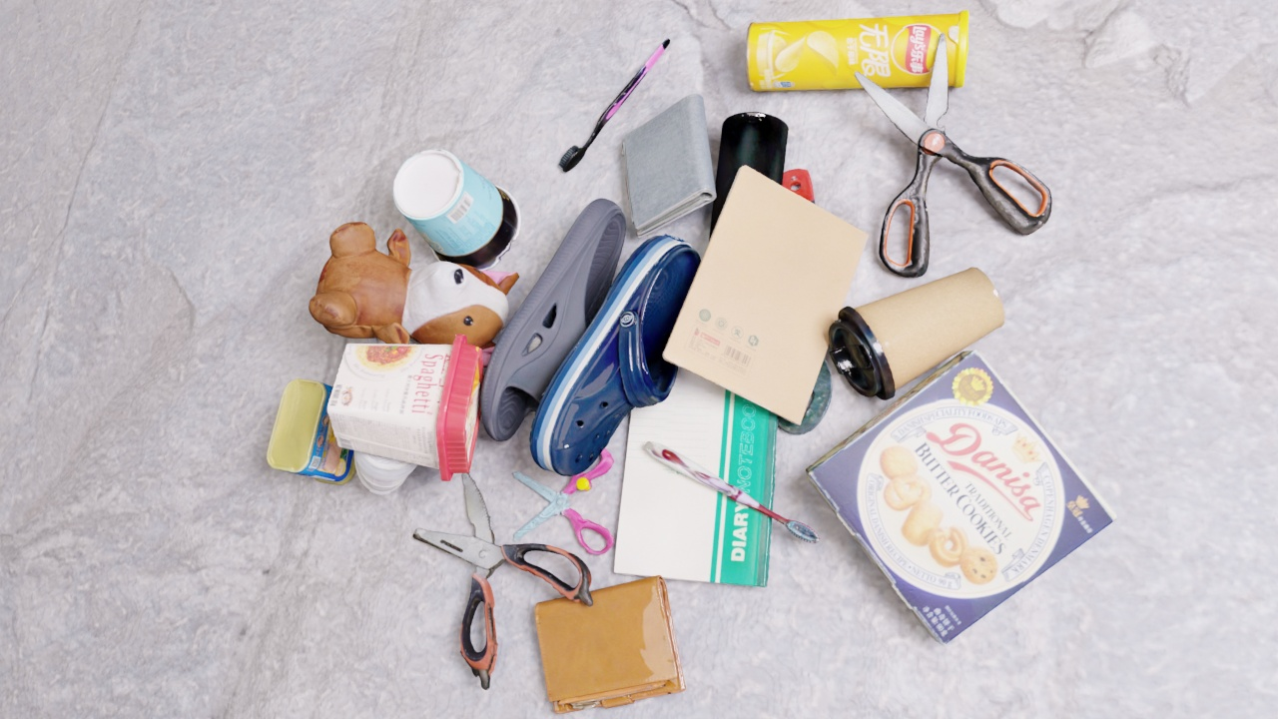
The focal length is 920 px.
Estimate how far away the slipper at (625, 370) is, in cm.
86.3
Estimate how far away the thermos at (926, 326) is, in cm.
82.9
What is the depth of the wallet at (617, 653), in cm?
85.4
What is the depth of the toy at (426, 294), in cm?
91.3
